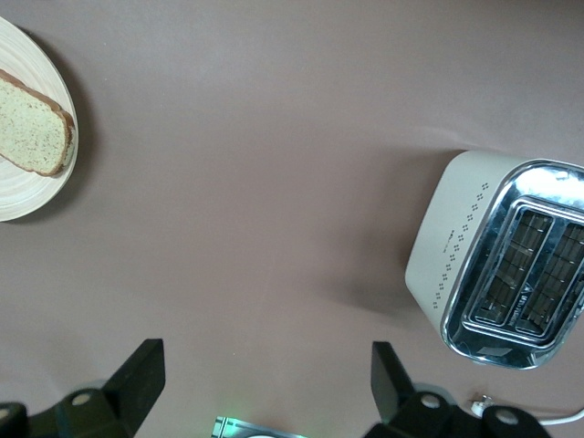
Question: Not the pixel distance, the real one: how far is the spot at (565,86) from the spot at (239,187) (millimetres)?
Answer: About 503 mm

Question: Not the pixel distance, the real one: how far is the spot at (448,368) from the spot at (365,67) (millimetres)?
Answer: About 536 mm

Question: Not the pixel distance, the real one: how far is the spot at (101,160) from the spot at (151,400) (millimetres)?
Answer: About 508 mm

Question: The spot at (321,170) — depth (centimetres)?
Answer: About 54.5 cm

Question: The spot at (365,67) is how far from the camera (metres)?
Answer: About 0.506 m

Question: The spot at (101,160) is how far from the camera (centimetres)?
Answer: About 54.9 cm

